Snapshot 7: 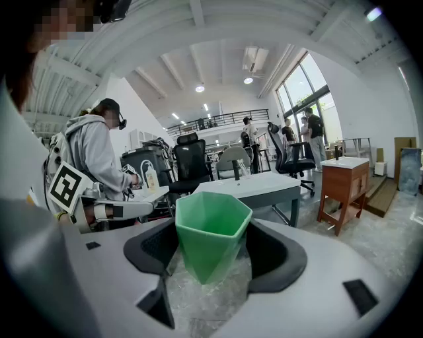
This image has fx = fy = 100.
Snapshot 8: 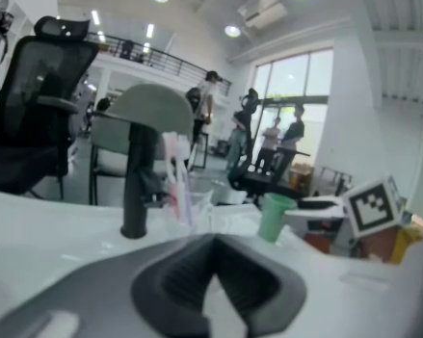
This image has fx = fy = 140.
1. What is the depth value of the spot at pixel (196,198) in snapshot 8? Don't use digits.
twenty-three centimetres
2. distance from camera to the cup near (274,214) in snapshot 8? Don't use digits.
twenty-nine centimetres
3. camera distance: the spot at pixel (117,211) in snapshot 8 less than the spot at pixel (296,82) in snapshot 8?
yes
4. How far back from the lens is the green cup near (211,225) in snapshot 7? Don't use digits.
twelve centimetres
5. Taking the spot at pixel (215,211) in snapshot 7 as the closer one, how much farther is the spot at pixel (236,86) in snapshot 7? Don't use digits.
four hundred ninety centimetres
